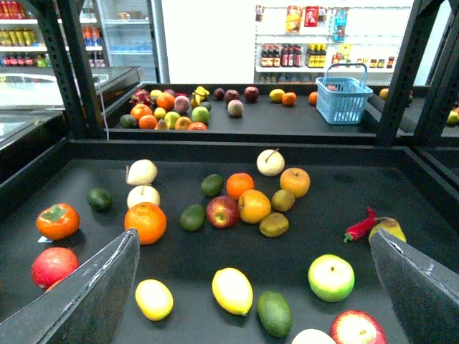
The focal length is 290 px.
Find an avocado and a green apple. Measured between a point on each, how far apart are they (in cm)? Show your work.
Avocado: at (274, 313), depth ≈ 48.0 cm
Green apple: at (330, 277), depth ≈ 52.2 cm
Offset across the image ≈ 12.0 cm
Depth offset = 52.2 − 48.0 = 4.2 cm
Distance = √(offset across the image² + depth offset²) = √(12.0² + 4.2²) = 12.7 cm
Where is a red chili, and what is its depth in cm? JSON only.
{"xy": [360, 226], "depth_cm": 68.8}
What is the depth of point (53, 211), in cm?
66.8
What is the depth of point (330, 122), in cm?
135.7
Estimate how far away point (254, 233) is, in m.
0.704
